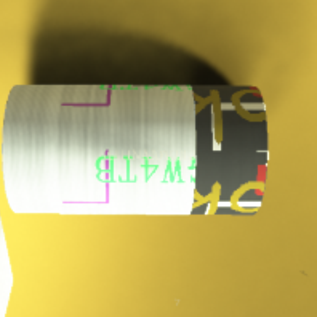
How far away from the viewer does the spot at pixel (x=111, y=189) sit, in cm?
12.5 cm
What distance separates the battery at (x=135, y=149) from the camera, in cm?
12.2 cm
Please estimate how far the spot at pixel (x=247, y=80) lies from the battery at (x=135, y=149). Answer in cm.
4.2 cm
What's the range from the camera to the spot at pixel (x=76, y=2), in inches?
5.1 in
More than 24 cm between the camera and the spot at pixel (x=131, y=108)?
no
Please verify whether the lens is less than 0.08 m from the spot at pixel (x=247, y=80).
no
